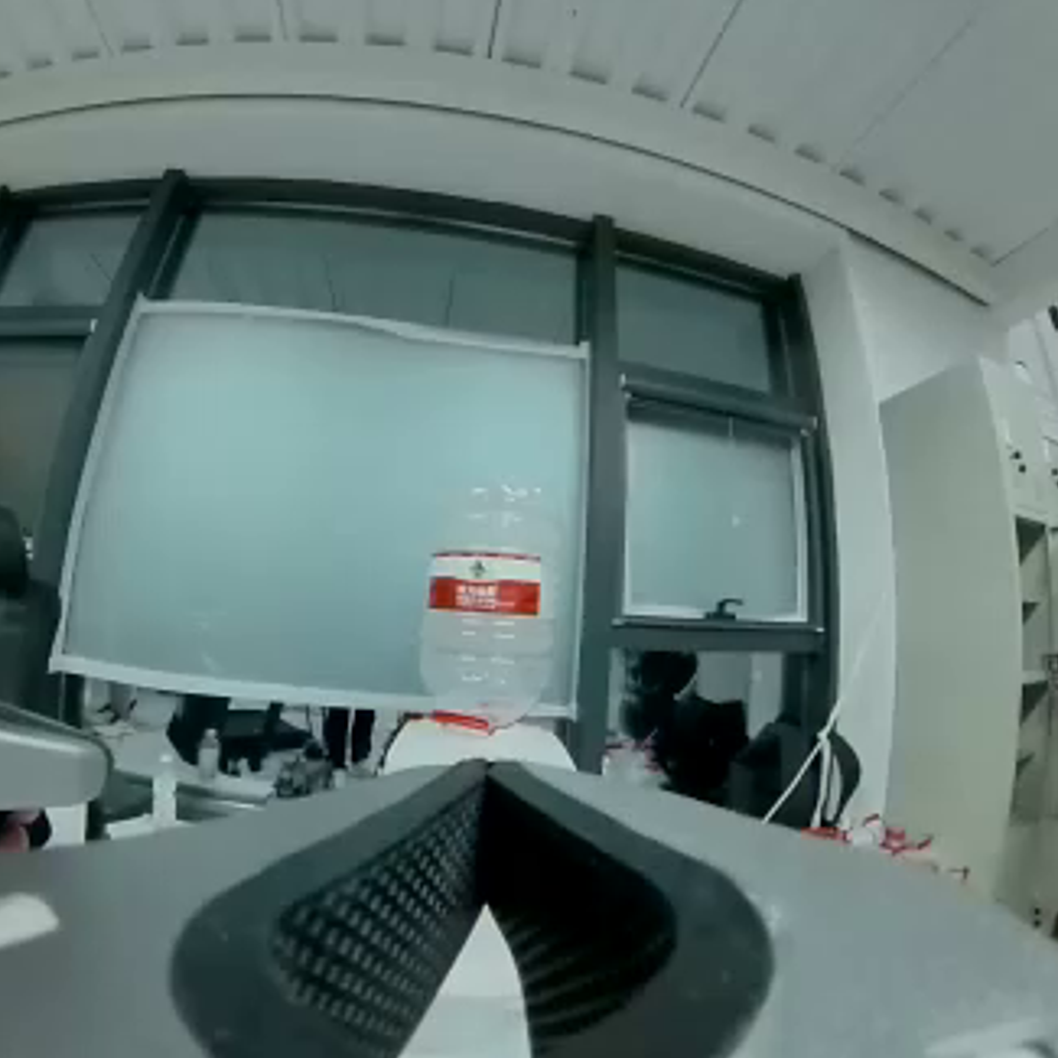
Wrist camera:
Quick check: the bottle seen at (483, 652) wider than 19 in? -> No.
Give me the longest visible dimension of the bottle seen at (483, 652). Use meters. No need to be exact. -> 0.40 m.
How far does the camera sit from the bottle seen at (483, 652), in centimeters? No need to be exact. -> 78 cm.
